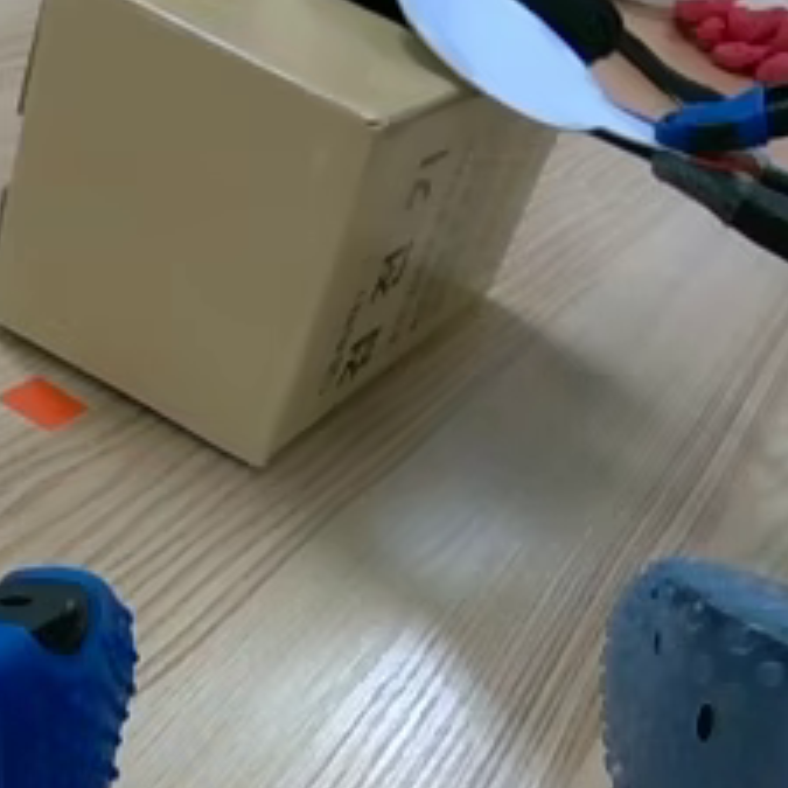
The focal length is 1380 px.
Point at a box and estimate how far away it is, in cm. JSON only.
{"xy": [260, 194], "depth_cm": 34.2}
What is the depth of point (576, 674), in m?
0.350
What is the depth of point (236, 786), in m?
0.291
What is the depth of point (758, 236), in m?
0.383
